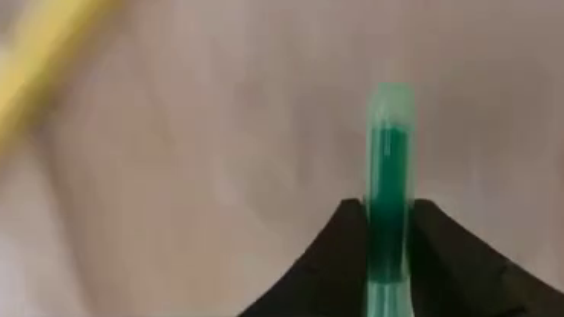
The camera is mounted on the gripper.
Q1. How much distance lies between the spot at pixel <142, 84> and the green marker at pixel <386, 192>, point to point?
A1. 0.064 m.

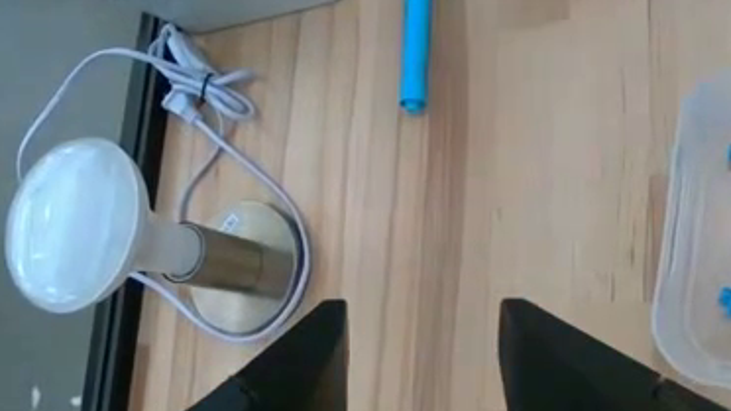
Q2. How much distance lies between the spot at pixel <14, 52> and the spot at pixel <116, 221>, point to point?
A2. 2.349 m.

